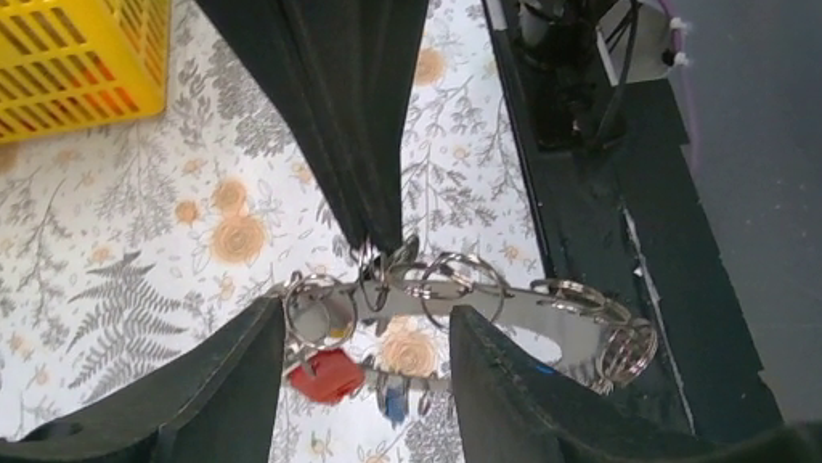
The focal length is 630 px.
- Is the basket at (20, 10) on the gripper's right or left side? Tell me briefly.
- Going by the photo, left.
- What's the along-axis gap between the gripper tips and the basket at (20, 10)? Answer in a sentence.
- I'd say 311 millimetres.
